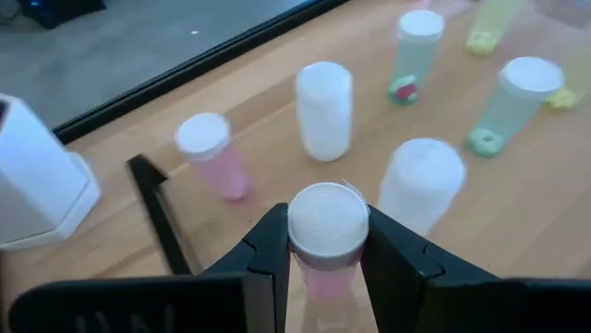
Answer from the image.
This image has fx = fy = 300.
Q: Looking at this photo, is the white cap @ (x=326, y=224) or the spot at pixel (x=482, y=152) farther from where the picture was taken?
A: Farther: the spot at pixel (x=482, y=152)
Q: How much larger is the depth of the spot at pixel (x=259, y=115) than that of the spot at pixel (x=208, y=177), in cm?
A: Close to 25.9 cm.
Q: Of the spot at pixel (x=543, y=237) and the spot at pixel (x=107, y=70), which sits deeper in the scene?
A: The spot at pixel (x=107, y=70) is further.
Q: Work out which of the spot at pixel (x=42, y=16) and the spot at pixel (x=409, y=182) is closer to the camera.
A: The spot at pixel (x=409, y=182) is nearer the lens.
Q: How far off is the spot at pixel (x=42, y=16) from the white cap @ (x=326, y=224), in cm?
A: approx 292.4 cm
